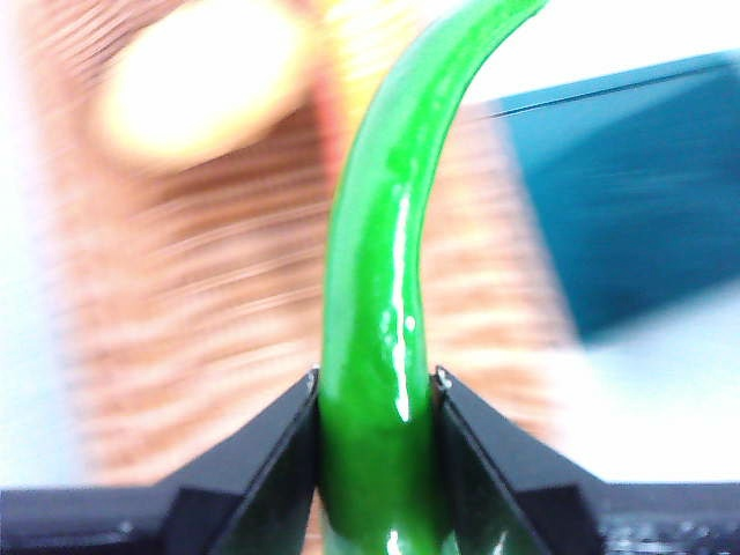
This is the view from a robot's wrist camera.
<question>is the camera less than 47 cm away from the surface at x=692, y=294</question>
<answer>Yep.</answer>
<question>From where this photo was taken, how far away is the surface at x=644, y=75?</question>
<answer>36.1 cm.</answer>
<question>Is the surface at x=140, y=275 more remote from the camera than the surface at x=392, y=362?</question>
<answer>Yep.</answer>
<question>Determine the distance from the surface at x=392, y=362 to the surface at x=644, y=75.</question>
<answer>35.0 cm.</answer>
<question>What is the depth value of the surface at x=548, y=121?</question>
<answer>34.0 cm.</answer>
